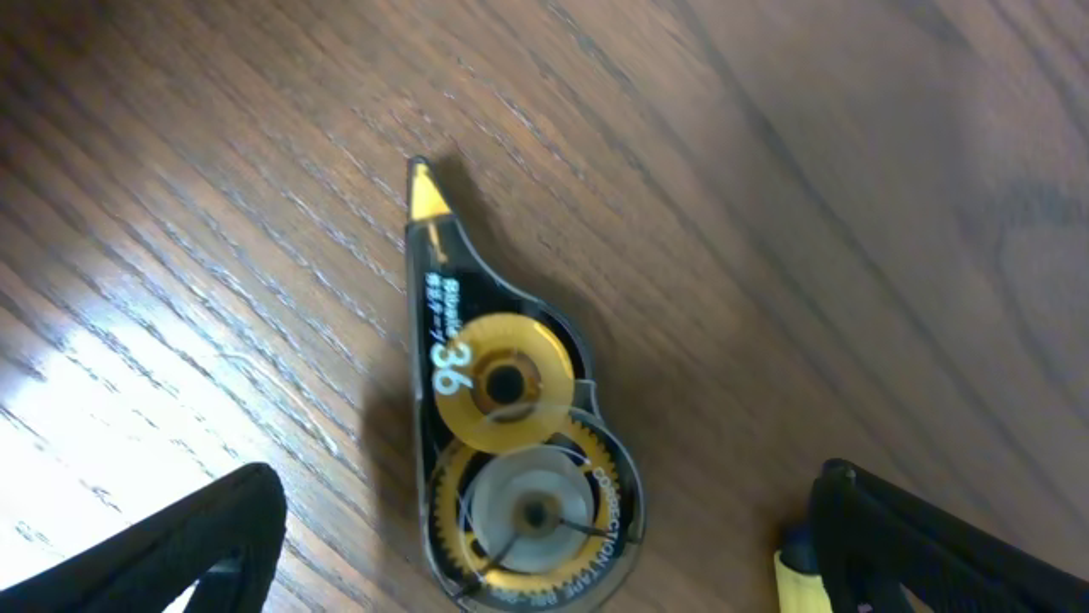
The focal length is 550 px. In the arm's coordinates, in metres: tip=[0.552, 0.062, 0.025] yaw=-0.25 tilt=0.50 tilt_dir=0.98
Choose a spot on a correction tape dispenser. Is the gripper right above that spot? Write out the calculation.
Correction tape dispenser: at (502, 445)
Spot straight below the gripper: (520, 474)
Offset right in the picture ≈ -0.004 m
Offset up in the picture ≈ 0.006 m
Picture right, in the arm's axes = (cos(yaw), sin(yaw)) = (cos(-0.25), sin(-0.25)) = (0.969, -0.247)
Picture up, in the arm's axes = (-sin(yaw), cos(yaw)) = (0.247, 0.969)
Move = offset right · picture right + offset up · picture up = -0.004 · (0.969, -0.247) + 0.006 · (0.247, 0.969) = (-0.002, 0.007) m
Goal = tip + move = (0.552, 0.062) + (-0.002, 0.007) = (0.550, 0.069) m
Distance to move = √((-0.002)² + 0.007²) = 0.007 m
Lined up (within 0.02 m)? 0.007 < 0.02, so yes
